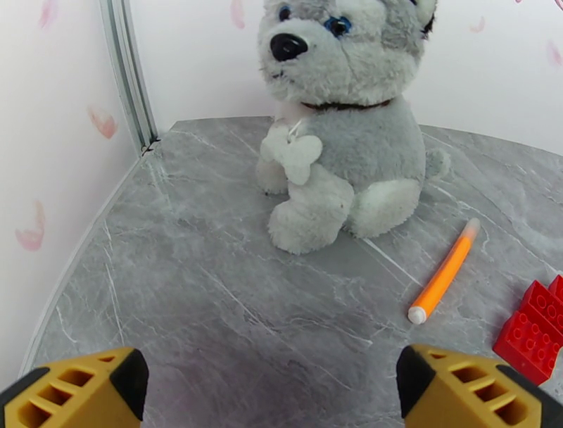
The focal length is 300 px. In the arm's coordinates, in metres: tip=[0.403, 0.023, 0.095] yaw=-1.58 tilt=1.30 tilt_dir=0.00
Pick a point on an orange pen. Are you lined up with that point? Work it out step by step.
Orange pen: at (428, 299)
Going straight down, the gripper lands at: (284, 410)
Offset right in the image ≈ 0.105 m
Offset up in the image ≈ 0.062 m
Image right, in the arm's axes = (cos(yaw), sin(yaw)) = (cos(-1.58), sin(-1.58)) = (-0.009, -1.000)
Image up, in the arm's axes = (-sin(yaw), cos(yaw)) = (1.000, -0.009)
Move = offset right × image right + offset up × image up = 0.105 × (-0.009, -1.000) + 0.062 × (1.000, -0.009) = (0.061, -0.106) m
New position = tip + move = (0.403, 0.023) + (0.061, -0.106) = (0.464, -0.083) m
Length of the move = √(0.061² + (-0.106)²) = 0.122 m
Lined up (within 0.02 m)? 0.122 ≥ 0.02, so no
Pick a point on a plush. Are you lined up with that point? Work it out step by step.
Plush: at (343, 148)
Going straight down, the gripper lands at: (284, 410)
Offset right in the image ≈ 0.045 m
Offset up in the image ≈ 0.135 m
Image right, in the arm's axes = (cos(yaw), sin(yaw)) = (cos(-1.58), sin(-1.58)) = (-0.009, -1.000)
Image up, in the arm's axes = (-sin(yaw), cos(yaw)) = (1.000, -0.009)
Move = offset right × image right + offset up × image up = 0.045 × (-0.009, -1.000) + 0.135 × (1.000, -0.009) = (0.135, -0.046) m
New position = tip + move = (0.403, 0.023) + (0.135, -0.046) = (0.538, -0.023) m
Length of the move = √(0.135² + (-0.046)²) = 0.143 m
Lined up (within 0.02 m)? 0.143 ≥ 0.02, so no
